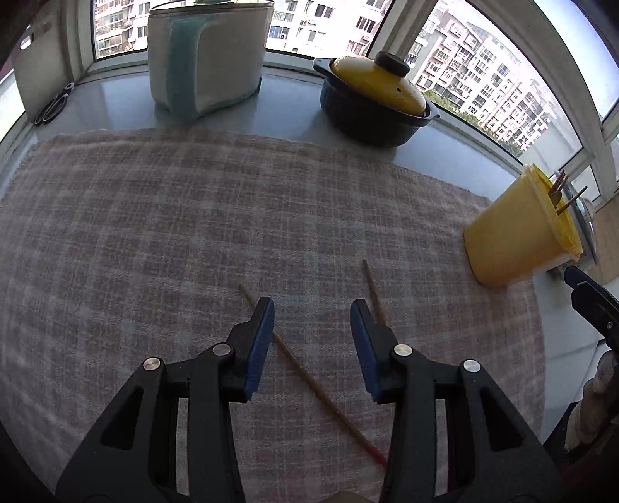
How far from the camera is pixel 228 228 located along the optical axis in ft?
0.641

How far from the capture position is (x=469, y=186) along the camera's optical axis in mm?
355

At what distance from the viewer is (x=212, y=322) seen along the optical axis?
15.9cm

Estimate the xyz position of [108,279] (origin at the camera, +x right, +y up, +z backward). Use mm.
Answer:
(-167, -29, -144)

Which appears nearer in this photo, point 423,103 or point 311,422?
point 311,422

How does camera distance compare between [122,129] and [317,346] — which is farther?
[122,129]

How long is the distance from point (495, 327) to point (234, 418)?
0.312m

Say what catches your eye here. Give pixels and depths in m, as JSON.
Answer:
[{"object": "checked cloth", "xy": [194, 232], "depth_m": 0.185}]

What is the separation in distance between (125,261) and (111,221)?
0.156ft

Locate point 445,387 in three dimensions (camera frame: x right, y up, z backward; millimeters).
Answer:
(47, -50, -62)

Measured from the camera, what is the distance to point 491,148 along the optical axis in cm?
49.1

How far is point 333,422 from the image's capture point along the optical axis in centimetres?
14.6

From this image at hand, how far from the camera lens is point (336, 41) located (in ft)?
1.103

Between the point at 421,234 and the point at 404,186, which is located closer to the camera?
the point at 421,234

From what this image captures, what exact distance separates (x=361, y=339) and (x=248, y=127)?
0.268m

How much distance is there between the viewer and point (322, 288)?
0.195 meters

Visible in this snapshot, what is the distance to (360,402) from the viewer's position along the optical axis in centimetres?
15.8

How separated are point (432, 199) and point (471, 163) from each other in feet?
0.806
